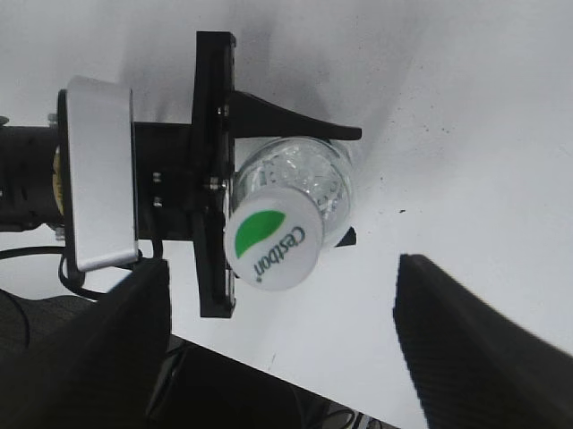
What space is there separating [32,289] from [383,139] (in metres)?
0.329

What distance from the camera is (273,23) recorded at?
29.5cm

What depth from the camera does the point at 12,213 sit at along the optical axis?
0.231 metres

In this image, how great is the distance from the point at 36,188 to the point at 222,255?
10.2 centimetres

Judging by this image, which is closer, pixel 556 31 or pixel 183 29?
pixel 556 31

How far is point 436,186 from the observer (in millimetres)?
296

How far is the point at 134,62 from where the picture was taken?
323 mm

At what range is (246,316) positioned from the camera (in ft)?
1.150

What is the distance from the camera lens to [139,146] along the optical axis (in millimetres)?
216

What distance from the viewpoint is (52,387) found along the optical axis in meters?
0.065

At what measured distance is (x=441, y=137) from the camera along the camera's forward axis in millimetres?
288

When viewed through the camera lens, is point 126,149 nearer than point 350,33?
Yes

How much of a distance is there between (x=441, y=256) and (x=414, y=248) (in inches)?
0.75

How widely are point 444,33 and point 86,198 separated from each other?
0.229 m

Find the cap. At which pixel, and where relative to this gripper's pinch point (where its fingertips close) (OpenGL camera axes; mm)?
[273,238], offset (-4, 13, -15)

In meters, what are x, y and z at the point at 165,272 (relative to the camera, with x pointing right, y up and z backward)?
(-0.033, -0.020, -0.118)

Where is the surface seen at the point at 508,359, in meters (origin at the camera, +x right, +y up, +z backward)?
(0.036, -0.026, -0.072)

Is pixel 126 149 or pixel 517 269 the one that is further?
pixel 517 269
